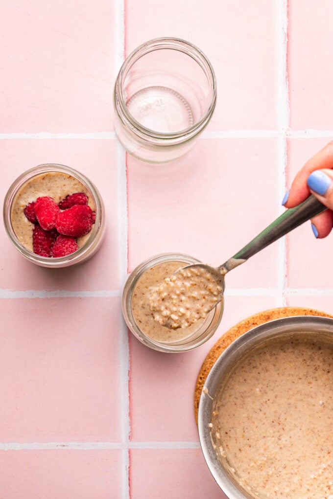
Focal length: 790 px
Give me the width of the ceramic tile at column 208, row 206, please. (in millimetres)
109 mm
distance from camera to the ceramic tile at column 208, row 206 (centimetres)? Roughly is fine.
58 cm
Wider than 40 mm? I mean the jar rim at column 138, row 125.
yes
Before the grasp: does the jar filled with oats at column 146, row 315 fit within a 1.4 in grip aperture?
no
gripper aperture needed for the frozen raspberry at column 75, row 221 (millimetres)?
20 mm
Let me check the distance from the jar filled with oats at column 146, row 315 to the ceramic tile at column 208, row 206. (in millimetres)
94 mm
